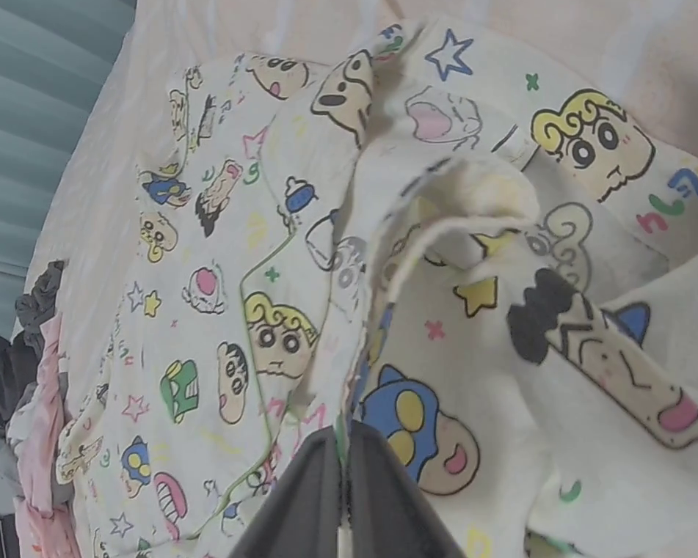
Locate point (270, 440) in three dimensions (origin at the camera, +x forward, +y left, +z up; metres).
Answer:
(0.189, 0.040, -0.084)

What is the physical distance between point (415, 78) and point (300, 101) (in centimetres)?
5.9

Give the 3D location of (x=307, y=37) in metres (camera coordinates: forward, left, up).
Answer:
(0.208, 0.026, 0.151)

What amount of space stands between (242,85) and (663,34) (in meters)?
0.23

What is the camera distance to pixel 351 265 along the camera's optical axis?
0.581ft

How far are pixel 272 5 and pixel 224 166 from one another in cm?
12.2

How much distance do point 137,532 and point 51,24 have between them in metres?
1.49

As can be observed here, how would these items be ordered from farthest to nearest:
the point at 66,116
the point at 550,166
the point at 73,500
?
the point at 66,116
the point at 73,500
the point at 550,166

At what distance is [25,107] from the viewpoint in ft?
3.29

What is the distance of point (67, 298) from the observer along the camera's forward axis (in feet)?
1.97

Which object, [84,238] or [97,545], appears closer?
[97,545]

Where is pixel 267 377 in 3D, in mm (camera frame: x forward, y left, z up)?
(183, 39, -49)

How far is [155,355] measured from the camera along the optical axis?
0.940 ft

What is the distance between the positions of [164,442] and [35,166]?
148.6cm

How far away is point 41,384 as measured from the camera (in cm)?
50.7

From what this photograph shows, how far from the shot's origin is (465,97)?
15.0cm

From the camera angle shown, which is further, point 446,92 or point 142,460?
point 142,460

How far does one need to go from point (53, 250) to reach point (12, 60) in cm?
77.3

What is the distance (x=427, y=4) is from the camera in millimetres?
164

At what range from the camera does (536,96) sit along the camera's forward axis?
12.4 centimetres

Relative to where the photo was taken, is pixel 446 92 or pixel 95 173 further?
pixel 95 173

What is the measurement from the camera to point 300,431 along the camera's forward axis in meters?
0.18

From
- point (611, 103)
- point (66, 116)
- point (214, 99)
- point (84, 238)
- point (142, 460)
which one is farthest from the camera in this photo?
point (66, 116)
